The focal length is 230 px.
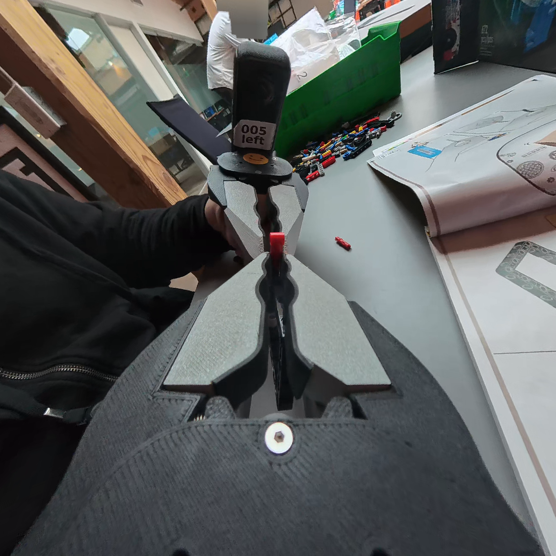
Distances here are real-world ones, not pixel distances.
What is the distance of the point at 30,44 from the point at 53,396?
3.172ft

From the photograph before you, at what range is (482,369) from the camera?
4.76 inches

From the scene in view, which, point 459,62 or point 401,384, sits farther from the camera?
point 459,62

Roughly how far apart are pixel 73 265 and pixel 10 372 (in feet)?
0.43

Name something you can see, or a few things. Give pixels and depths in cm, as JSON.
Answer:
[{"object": "green bin", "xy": [346, 90], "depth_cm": 44.7}]

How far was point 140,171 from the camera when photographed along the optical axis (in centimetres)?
84.4

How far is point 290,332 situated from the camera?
3.31 inches

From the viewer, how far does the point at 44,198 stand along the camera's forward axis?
1.046 feet

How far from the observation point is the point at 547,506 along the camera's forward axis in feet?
0.28

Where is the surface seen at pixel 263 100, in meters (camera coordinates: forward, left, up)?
(0.202, 0.013, 0.153)

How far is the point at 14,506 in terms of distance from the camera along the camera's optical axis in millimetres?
189

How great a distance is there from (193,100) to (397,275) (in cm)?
587.2

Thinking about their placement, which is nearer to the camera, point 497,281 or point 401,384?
point 401,384

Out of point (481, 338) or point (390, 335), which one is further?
point (481, 338)

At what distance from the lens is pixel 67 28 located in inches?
120.83

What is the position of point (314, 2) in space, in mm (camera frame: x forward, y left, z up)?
(4747, -751, 5607)

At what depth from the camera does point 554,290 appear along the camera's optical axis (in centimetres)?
12.8

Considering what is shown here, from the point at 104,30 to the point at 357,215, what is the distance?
5038mm
